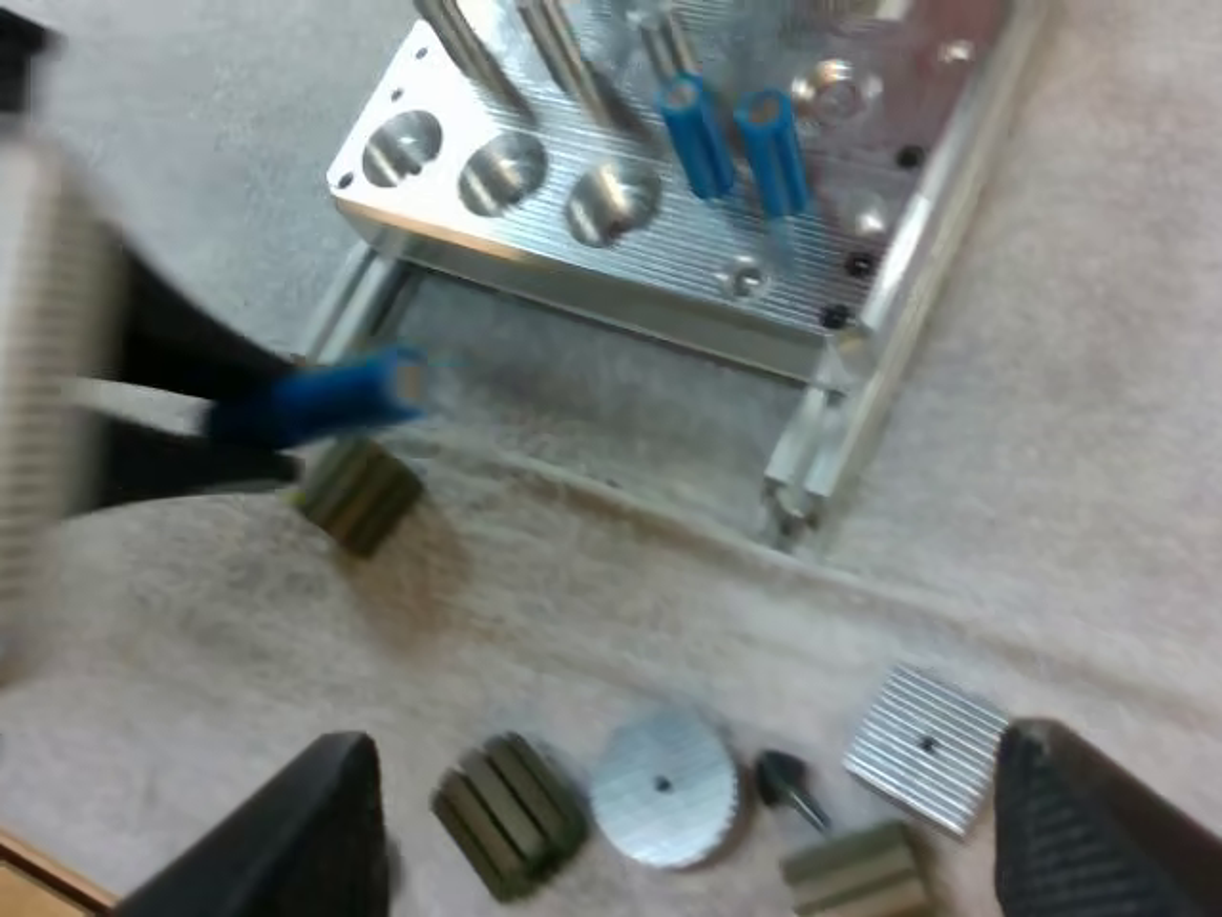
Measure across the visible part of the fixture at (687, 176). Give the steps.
True size ≈ 25.5 cm
Endpoints: (396, 51), (938, 284)
Apparent size = √((938 − 396)² + (284 − 51)²) = 590 px
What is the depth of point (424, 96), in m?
0.495
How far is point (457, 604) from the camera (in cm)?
46.6
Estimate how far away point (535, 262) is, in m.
0.458
